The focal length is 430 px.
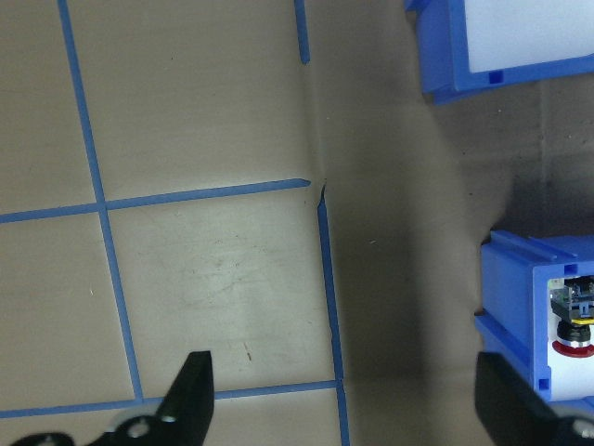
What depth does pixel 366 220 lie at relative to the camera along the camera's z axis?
0.467 m

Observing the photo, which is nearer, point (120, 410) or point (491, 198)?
point (491, 198)

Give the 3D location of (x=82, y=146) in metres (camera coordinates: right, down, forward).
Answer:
(-0.235, -0.083, 0.462)

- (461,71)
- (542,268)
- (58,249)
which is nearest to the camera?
(461,71)

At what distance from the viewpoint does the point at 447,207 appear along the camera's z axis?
462 mm

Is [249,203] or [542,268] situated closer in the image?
[542,268]

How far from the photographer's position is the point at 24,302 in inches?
19.50

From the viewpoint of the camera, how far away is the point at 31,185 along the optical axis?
0.471 metres

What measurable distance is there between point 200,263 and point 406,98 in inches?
11.17

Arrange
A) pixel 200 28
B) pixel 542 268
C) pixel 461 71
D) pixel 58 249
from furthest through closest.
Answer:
pixel 58 249 → pixel 200 28 → pixel 542 268 → pixel 461 71

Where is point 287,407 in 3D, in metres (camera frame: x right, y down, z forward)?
(-0.016, 0.218, 0.508)

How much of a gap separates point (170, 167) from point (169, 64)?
0.348 feet

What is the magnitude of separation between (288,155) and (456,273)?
0.225 meters

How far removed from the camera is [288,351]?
0.496 meters

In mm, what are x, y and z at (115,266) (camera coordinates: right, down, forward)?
(-209, 48, 484)

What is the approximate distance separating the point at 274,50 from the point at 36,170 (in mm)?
288

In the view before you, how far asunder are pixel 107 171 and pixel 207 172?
4.31 inches

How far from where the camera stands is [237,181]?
1.521 ft

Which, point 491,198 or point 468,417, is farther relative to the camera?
point 468,417

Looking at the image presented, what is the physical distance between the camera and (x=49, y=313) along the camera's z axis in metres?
0.497

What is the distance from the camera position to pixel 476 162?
1.484ft

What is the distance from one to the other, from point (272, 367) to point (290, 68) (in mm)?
333

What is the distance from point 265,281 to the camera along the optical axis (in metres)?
0.482
